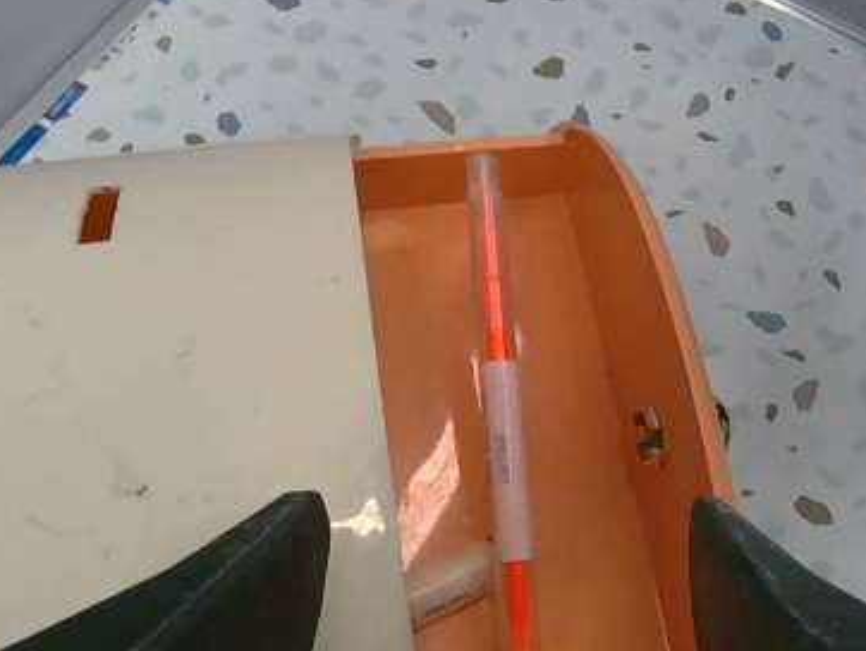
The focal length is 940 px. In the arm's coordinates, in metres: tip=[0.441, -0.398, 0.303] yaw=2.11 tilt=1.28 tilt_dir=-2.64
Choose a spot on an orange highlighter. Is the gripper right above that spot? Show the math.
Orange highlighter: pixel (484, 199)
Going straight down, the gripper lands at: (476, 618)
Error right in the picture ~ -0.002 m
Error up in the picture ~ 0.113 m
Picture right, in the arm's axes = (cos(yaw), sin(yaw)) = (cos(2.11), sin(2.11)) = (-0.513, 0.858)
Picture up, in the arm's axes = (-sin(yaw), cos(yaw)) = (-0.858, -0.513)
Move = error right * picture right + error up * picture up = -0.002 * (-0.513, 0.858) + 0.113 * (-0.858, -0.513) = (-0.096, -0.060) m
Goal = tip + move = (0.441, -0.398) + (-0.096, -0.060) = (0.345, -0.458) m
Distance to move = sqrt((-0.096)**2 + (-0.060)**2) = 0.113 m
Lined up (within 0.02 m)? 0.113 >= 0.02, so no
